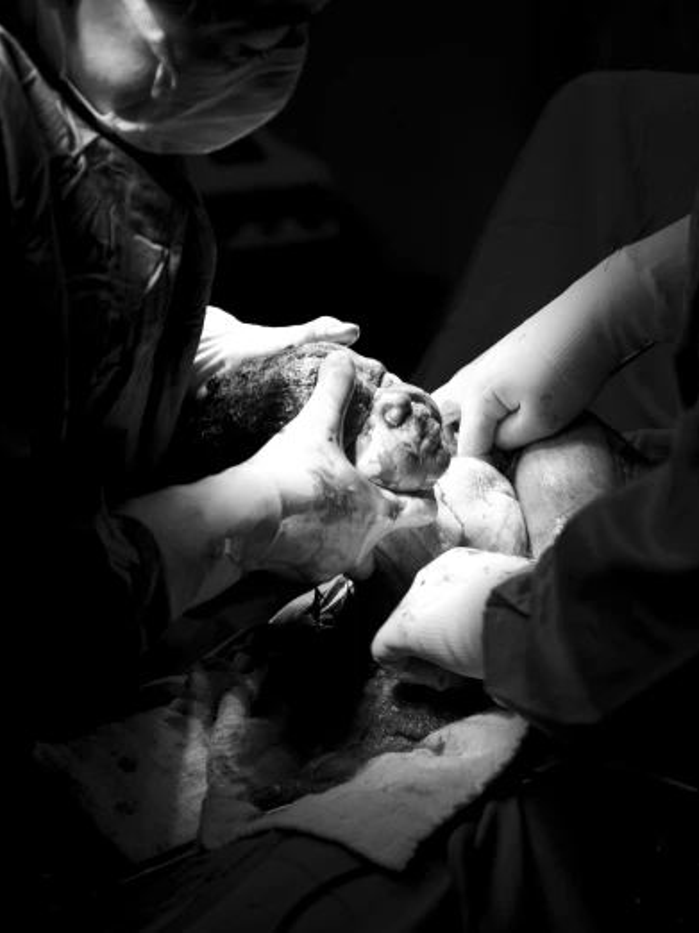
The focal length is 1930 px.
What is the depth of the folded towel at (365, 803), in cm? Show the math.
Edge pixels: (201, 834), (520, 746)
Actual span ~ 16.3 cm
Span in pixels = sqrt((520 - 201)**2 + (834 - 746)**2) = 331 px
Distance = focal length * actual span / span in pixels = 1930 * 16.3 / 331 = 95.0 cm
